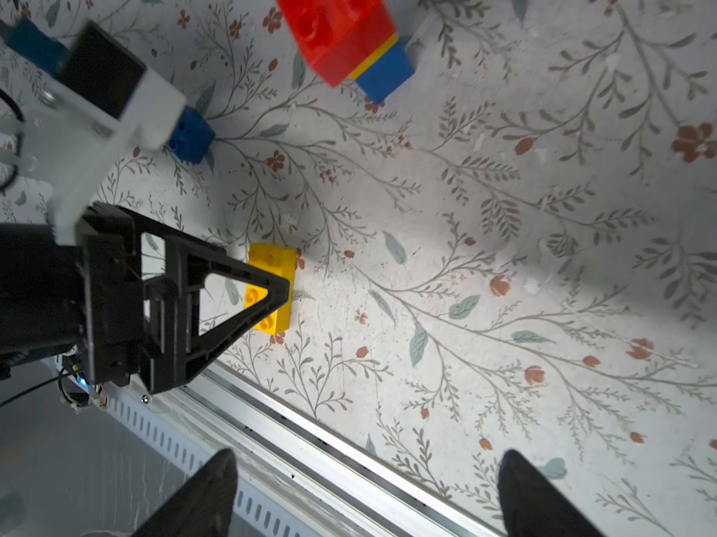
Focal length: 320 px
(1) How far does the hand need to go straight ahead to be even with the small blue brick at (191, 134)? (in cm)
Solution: 22.0 cm.
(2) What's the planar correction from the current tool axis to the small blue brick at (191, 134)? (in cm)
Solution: 14.7 cm to the left, 7.1 cm up.
